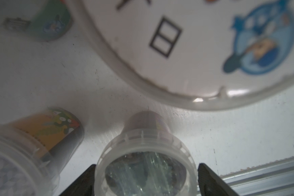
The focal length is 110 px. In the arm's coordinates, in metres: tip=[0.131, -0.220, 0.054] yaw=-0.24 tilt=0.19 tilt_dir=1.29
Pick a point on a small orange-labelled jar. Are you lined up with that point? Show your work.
Small orange-labelled jar: pixel (46, 132)
Going straight down, the gripper lands at: (143, 166)
Offset right in the picture: about -0.076 m
Offset up in the picture: about 0.031 m
Picture right, in the arm's axes = (cos(yaw), sin(yaw)) = (cos(-0.24), sin(-0.24)) = (0.971, -0.238)
Picture up, in the arm's axes = (-sin(yaw), cos(yaw)) = (0.238, 0.971)
Move = offset right * picture right + offset up * picture up = -0.076 * (0.971, -0.238) + 0.031 * (0.238, 0.971) = (-0.066, 0.048) m
Target = tip + move = (0.131, -0.220) + (-0.066, 0.048) = (0.065, -0.172) m
Distance to move = sqrt((-0.066)^2 + 0.048^2) = 0.082 m
Lined up (within 0.02 m)? 0.082 >= 0.02, so no
